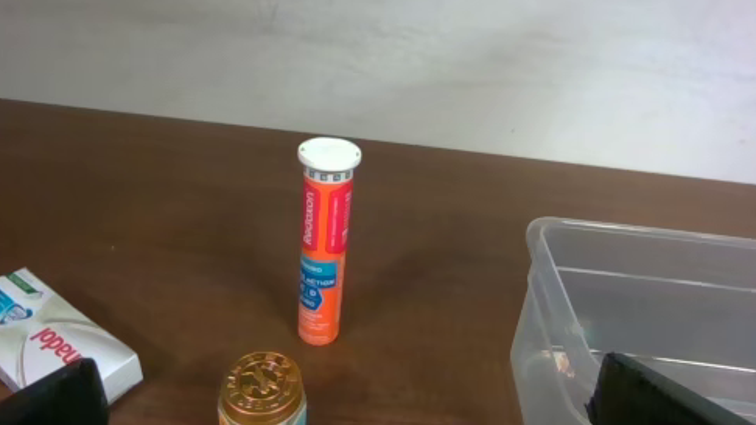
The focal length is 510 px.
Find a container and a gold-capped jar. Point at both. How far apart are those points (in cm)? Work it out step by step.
Container: at (327, 154), depth ~ 27.7 cm
Gold-capped jar: at (262, 397), depth ~ 23.6 cm
Difference in the image plane ~ 12.1 cm
Depth difference = 27.7 - 23.6 = 4.1 cm
Distance = sqrt(difference in the image plane**2 + depth difference**2) = sqrt(12.1**2 + 4.1**2) = 12.8 cm
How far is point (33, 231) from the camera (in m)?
0.417
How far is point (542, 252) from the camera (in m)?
0.283
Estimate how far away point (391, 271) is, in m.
0.410
